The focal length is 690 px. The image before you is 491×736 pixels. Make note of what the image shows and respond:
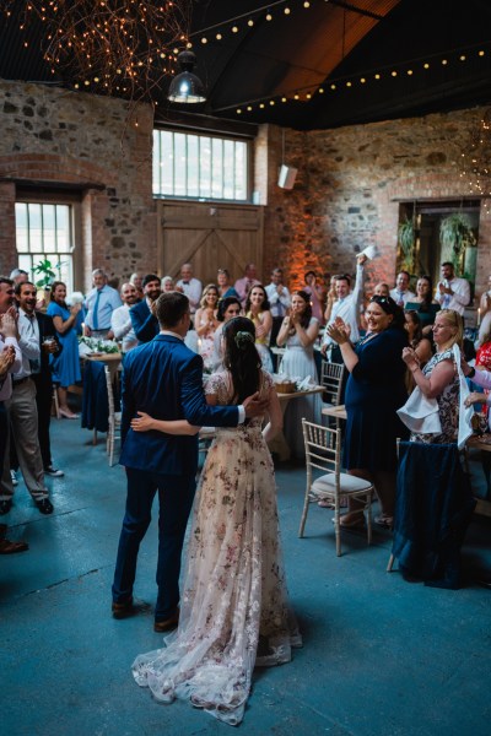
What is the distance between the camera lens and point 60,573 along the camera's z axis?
436 cm

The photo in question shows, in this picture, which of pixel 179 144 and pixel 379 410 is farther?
pixel 179 144

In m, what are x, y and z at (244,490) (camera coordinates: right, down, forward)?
(0.00, 0.60, 3.39)

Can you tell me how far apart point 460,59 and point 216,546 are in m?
10.4

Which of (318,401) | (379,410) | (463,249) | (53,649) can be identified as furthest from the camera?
(463,249)

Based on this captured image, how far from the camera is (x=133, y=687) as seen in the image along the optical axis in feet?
10.5

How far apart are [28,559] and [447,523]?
2.72 metres

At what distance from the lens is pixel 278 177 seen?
13484 mm

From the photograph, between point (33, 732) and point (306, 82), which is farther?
point (306, 82)

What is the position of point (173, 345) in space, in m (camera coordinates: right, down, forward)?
(-0.36, -0.11, 3.43)

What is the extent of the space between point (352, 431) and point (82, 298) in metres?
6.32

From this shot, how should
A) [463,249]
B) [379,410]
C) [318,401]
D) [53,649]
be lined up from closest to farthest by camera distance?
[53,649] < [379,410] < [318,401] < [463,249]

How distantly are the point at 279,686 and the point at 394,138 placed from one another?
11231 millimetres

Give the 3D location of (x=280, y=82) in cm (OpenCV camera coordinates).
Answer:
(63, -512, 1232)

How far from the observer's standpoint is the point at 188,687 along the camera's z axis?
10.3 ft

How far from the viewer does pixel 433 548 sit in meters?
4.25

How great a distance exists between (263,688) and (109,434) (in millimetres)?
3781

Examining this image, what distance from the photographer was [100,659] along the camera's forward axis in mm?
3430

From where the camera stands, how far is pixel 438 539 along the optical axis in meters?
4.22

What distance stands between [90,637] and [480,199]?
9.97m

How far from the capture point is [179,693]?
312 cm

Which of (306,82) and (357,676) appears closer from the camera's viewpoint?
(357,676)

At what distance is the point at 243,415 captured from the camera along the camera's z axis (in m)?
3.30
